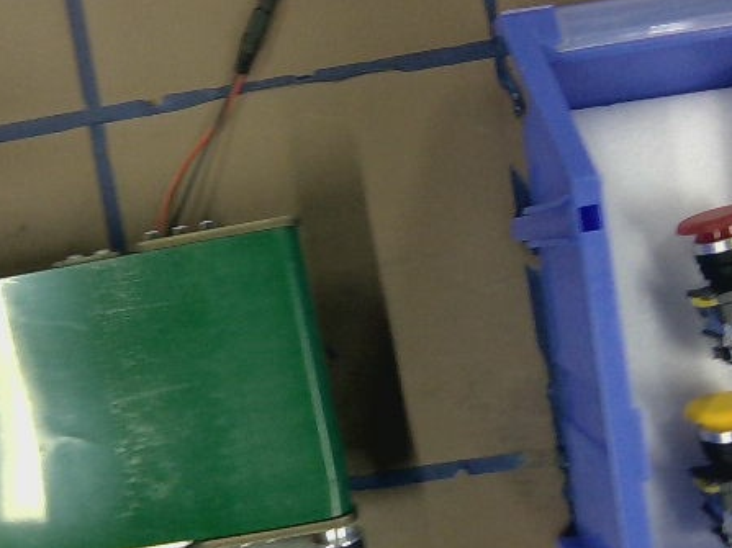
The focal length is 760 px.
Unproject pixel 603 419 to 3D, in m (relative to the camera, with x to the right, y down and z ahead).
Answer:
(0.099, 0.061, 0.319)

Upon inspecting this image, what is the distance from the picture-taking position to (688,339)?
42.0 cm

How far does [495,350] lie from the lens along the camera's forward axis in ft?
1.467

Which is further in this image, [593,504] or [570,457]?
[570,457]

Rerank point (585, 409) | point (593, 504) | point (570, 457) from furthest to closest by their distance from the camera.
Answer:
point (570, 457) → point (593, 504) → point (585, 409)

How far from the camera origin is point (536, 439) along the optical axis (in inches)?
17.63

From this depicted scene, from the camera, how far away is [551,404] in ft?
1.467

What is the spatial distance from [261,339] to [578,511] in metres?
0.209

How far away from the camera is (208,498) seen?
0.381 m

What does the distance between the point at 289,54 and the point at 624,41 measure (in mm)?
182

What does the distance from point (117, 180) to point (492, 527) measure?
0.992 ft

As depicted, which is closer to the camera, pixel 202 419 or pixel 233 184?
pixel 202 419

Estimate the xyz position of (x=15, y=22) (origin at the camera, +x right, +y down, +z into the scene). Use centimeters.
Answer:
(-20.5, -14.8, 44.5)

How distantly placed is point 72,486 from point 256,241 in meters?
0.158

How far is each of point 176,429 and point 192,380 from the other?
0.027 m

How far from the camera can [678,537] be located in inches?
16.56

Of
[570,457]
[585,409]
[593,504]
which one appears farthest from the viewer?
[570,457]

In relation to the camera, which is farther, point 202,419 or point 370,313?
point 370,313

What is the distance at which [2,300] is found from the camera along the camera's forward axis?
1.243 feet

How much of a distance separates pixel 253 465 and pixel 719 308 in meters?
0.247

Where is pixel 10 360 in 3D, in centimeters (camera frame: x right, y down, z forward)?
(-18.2, 4.4, 38.0)

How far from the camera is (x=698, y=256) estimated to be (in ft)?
1.303

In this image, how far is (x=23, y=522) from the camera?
381 millimetres
